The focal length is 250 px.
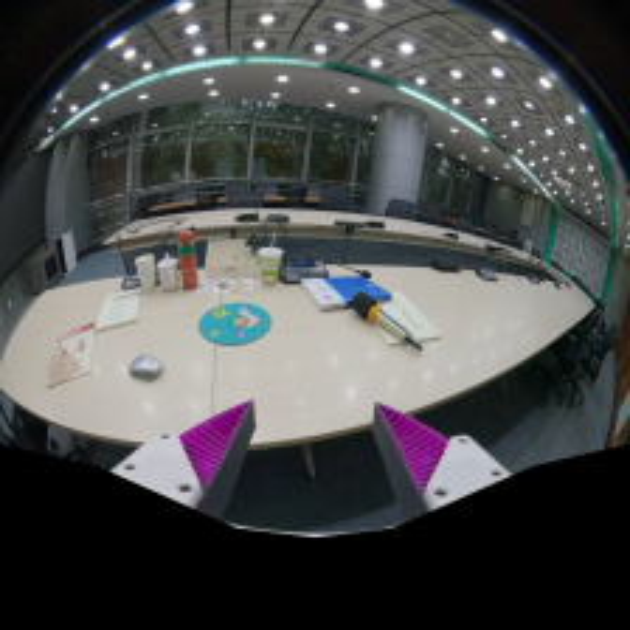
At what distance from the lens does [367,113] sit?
13.572 ft

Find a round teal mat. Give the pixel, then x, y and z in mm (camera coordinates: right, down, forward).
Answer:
(234, 324), at (-235, 31, 692)

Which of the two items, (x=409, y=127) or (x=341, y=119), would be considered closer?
(x=409, y=127)

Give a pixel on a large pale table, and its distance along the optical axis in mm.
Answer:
(310, 381), 545 mm

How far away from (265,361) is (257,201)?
106.93 inches

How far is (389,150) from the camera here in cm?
354.8

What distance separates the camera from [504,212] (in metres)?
6.834

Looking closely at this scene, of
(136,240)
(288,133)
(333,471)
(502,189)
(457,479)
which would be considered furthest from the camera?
(502,189)

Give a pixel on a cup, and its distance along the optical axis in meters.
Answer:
[271, 262], 0.871 meters

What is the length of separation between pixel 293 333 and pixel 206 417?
34.7 cm

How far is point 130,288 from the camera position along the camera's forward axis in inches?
31.44

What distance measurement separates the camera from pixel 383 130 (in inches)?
137.33

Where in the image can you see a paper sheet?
[74, 352]

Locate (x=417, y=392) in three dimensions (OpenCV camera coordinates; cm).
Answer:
(24.6, 18.7, 53.5)

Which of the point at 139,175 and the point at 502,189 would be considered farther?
the point at 502,189

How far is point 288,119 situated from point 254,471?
6.065 metres

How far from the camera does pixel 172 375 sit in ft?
1.624

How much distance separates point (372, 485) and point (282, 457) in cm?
47.0

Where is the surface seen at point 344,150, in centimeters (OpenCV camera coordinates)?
(71.6, -403.0, 505.3)

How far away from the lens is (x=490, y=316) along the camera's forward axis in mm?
935

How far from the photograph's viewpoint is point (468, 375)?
0.593 meters
